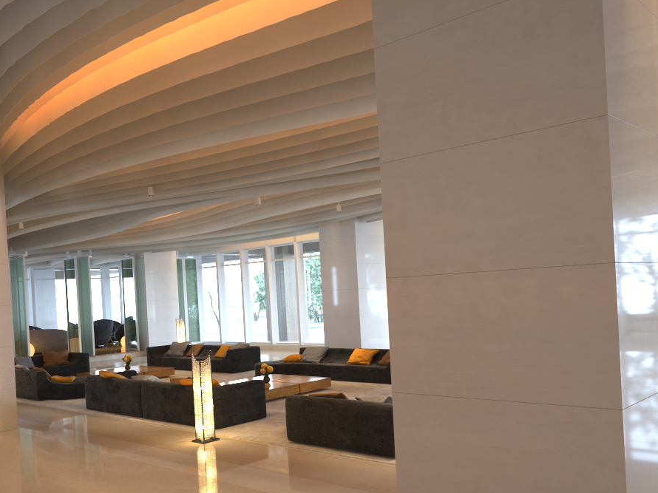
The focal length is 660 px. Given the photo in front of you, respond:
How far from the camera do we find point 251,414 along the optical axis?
30.7 ft

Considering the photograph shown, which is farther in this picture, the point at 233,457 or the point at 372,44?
the point at 233,457

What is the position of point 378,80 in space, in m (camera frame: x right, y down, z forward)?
(0.27, -0.89, 3.63)

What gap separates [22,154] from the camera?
928 cm

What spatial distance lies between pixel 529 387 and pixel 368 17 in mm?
3220

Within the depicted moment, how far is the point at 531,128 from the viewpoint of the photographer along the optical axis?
118 inches

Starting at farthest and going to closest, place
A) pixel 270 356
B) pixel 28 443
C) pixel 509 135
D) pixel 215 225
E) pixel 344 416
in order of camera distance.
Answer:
1. pixel 270 356
2. pixel 215 225
3. pixel 28 443
4. pixel 344 416
5. pixel 509 135

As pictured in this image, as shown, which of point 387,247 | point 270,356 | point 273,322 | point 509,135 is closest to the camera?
point 509,135

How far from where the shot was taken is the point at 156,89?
6.58 metres

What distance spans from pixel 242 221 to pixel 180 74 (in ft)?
29.8

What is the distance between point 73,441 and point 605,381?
26.1ft

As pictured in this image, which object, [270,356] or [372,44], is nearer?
[372,44]

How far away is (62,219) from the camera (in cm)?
1382

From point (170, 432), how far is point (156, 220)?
30.2ft

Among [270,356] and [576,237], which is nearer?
[576,237]

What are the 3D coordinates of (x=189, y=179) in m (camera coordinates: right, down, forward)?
(-2.14, -1.02, 10.37)

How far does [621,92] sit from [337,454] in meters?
5.34

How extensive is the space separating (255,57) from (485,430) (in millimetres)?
3879

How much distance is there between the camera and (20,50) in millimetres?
5110

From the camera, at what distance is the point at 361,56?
18.9 ft

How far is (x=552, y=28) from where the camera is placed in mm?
2933

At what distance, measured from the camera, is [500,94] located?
311cm

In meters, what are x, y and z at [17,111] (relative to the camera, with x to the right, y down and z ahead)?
(-3.41, -1.47, 7.56)
